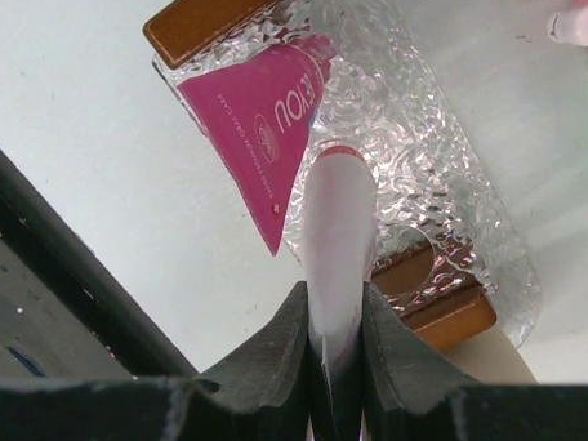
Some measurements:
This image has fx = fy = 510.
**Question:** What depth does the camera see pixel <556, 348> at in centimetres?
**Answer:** Roughly 32.7 cm

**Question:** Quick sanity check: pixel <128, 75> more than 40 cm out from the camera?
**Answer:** No

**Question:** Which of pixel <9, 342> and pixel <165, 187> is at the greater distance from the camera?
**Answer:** Pixel <9, 342>

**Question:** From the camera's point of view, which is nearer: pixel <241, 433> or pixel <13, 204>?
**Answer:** Pixel <241, 433>

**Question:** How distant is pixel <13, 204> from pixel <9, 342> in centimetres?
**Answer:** Roughly 10.4 cm

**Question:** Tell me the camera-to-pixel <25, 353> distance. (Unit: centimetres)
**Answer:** Roughly 37.1 cm

